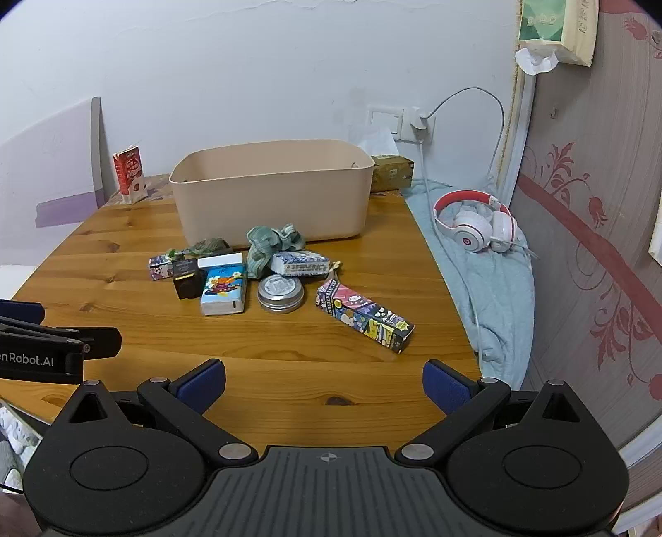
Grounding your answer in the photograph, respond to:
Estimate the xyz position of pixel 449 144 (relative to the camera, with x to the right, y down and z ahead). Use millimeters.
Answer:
(323, -384, 705)

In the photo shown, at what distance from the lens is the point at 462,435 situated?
0.202 ft

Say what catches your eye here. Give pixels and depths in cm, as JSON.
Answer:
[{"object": "blue-white box", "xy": [300, 264], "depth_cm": 35.3}, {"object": "long cartoon box", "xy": [366, 316], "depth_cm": 30.6}, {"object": "green cloth", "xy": [271, 243], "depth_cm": 36.3}, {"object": "black box", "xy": [188, 281], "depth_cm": 33.8}, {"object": "round tin", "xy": [281, 293], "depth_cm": 33.3}, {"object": "blue tissue pack", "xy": [223, 295], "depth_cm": 32.5}]

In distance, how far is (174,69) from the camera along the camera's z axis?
577 millimetres

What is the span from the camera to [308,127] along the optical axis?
0.70 metres

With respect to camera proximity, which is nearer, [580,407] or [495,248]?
[580,407]

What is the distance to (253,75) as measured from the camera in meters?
0.61

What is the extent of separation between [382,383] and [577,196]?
0.57m

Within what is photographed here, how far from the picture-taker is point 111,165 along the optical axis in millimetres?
736

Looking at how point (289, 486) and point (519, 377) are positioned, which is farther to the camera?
point (519, 377)

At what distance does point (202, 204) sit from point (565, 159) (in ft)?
2.32

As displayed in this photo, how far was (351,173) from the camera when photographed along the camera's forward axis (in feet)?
1.26

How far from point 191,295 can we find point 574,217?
0.71 metres

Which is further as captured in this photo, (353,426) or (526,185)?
(526,185)

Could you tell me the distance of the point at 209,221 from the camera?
0.39 metres

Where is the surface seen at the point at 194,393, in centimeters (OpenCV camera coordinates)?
(-4.7, 3.7, 9.9)

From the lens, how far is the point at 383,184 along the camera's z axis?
615mm

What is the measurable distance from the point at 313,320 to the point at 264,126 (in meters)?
0.59
